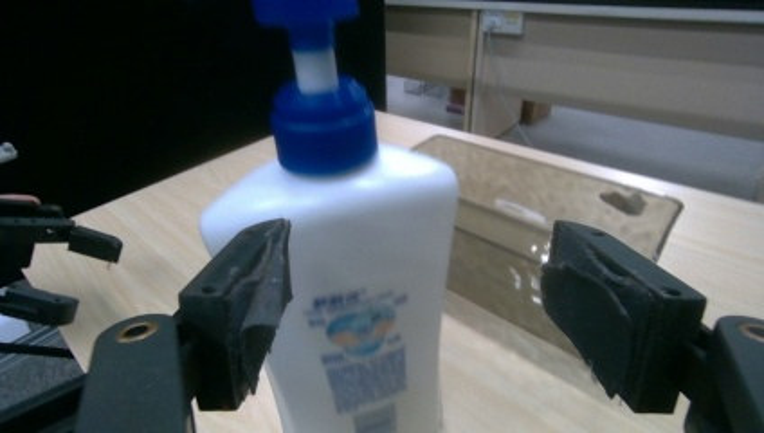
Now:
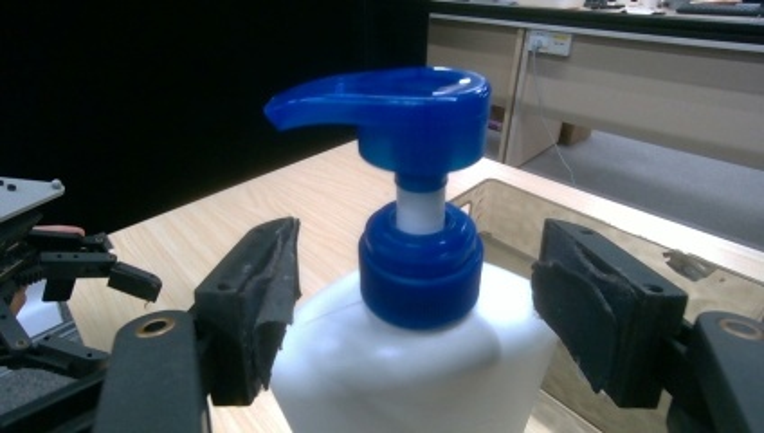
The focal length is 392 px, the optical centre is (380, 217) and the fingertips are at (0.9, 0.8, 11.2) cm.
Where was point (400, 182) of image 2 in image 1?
[293, 44]
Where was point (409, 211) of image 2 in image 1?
[306, 75]
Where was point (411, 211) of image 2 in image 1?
[308, 74]
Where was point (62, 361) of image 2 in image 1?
[31, 307]
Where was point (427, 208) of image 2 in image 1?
[320, 67]
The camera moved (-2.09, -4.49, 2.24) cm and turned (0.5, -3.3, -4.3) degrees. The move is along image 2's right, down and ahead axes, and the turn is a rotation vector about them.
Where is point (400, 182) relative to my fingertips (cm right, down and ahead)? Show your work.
Same point in image 1: (293, 44)
Lens distortion: small
Without the rotation = (293, 44) rotated by (-0.5, 3.3, 4.3) degrees = (330, 45)
Parallax in y = 45 − 182 = -137 px
Pixels from centre = 45 − 217 = -172 px
Depth = (focal length × move down − pixels from centre × move ahead) / parallax = (392 × (-4.49) − (-172) × 2.24) / (-137) = (-1760.08 − (-385.28)) / (-137) = -1374.8 / (-137) = 10.0 cm
Right of the camera = (x − centre x) × depth / focal length = (400 − 380) × 10.0 / 392 = 0.5 cm
Down from the camera = (y − centre y) × depth / focal length = (182 − 217) × 10.0 / 392 = -0.9 cm
From the fingertips = (right, down, depth) − fingertips = (0.5, -0.9, 10.0) − (0.9, 0.8, 11.2) = (-0.4, -1.7, -1.2) cm
Would the fingertips close on that exact spot? no
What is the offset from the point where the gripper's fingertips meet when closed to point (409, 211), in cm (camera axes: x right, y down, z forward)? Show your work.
Same point in image 1: (306, 75)
Lens distortion: small
Without the rotation = (306, 75) rotated by (-0.5, 3.3, 4.3) degrees = (340, 76)
Parallax in y = 76 − 211 = -135 px
Pixels from centre = 76 − 217 = -141 px
Depth = (focal length × move down − pixels from centre × move ahead) / parallax = (392 × (-4.49) − (-141) × 2.24) / (-135) = (-1760.08 − (-315.84)) / (-135) = -1444.24 / (-135) = 10.7 cm
Right of the camera = (x − centre x) × depth / focal length = (409 − 380) × 10.7 / 392 = 0.8 cm
Down from the camera = (y − centre y) × depth / focal length = (211 − 217) × 10.7 / 392 = -0.2 cm
From the fingertips = (right, down, depth) − fingertips = (0.8, -0.2, 10.7) − (0.9, 0.8, 11.2) = (-0.1, -1.0, -0.5) cm
Would the fingertips close on that exact spot? maybe
